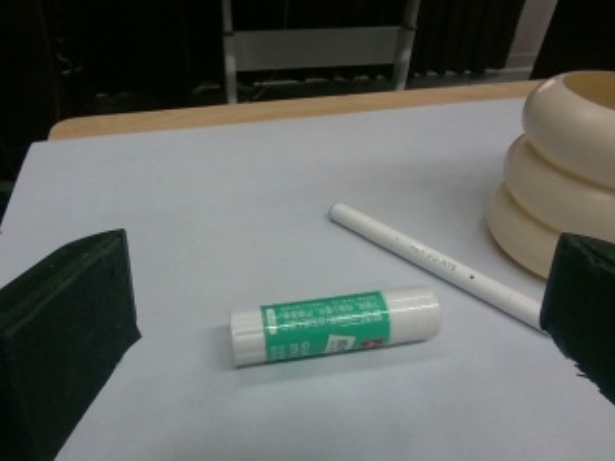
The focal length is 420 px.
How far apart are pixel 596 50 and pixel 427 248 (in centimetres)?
131.9

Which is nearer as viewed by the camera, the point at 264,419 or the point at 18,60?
the point at 264,419

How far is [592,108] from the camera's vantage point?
19.8 cm

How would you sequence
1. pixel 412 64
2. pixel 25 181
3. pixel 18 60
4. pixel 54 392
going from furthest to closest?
pixel 412 64 → pixel 18 60 → pixel 25 181 → pixel 54 392

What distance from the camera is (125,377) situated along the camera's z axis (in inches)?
7.20

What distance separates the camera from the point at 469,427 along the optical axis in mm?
174

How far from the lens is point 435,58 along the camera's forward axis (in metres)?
2.451

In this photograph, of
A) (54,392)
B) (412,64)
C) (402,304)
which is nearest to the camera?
(54,392)

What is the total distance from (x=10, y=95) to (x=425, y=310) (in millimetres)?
1334

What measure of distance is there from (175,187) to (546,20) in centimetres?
306.8

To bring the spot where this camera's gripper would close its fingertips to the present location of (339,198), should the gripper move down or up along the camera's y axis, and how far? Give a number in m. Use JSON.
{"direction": "up", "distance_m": 0.031}

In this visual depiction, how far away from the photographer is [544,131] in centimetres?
21.4

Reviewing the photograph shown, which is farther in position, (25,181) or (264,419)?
(25,181)

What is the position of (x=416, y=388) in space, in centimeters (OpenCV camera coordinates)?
(4.8, 7.1, 18.6)

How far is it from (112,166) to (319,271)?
19.4 centimetres

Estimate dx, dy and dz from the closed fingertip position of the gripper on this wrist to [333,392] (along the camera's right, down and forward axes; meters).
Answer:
(0.004, 0.064, 0.069)

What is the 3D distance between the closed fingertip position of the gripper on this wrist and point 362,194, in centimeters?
20.0

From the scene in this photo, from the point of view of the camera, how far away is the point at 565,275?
0.264 ft

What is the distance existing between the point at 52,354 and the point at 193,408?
0.412 ft

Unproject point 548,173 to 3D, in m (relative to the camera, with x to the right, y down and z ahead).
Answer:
(0.126, -0.030, 0.219)

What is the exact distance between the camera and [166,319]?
0.688ft

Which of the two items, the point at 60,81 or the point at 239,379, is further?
the point at 60,81

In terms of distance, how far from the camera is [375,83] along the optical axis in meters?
2.250

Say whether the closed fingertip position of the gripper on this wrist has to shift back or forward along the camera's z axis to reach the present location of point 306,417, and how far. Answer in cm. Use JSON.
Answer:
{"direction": "forward", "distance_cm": 6.0}

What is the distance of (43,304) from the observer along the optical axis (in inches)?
2.35

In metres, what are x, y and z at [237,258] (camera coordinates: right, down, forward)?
(-0.042, 0.017, 0.249)
